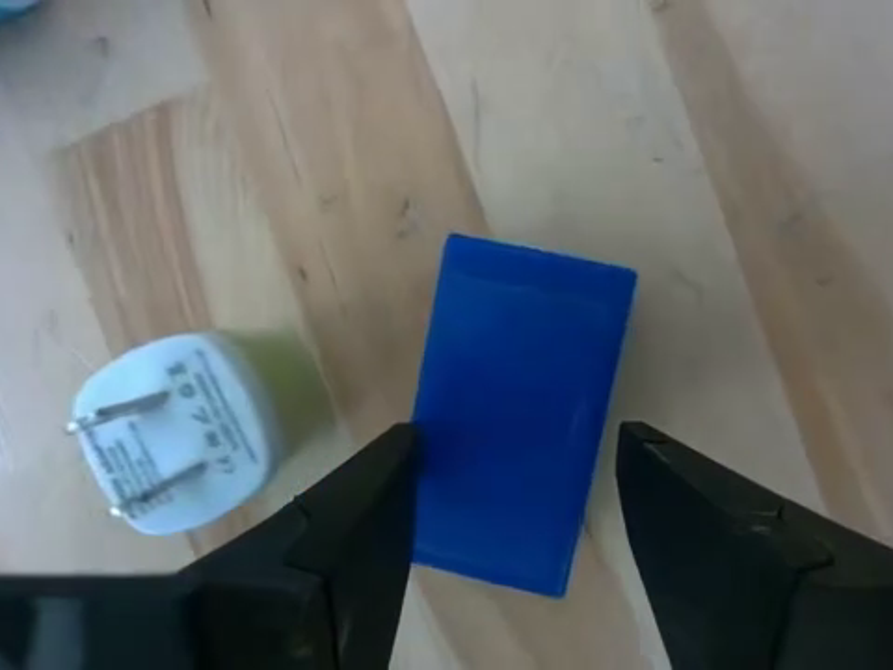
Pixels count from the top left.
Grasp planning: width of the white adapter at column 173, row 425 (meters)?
about 0.031 m
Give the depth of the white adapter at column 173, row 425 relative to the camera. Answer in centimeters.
about 9.8 cm
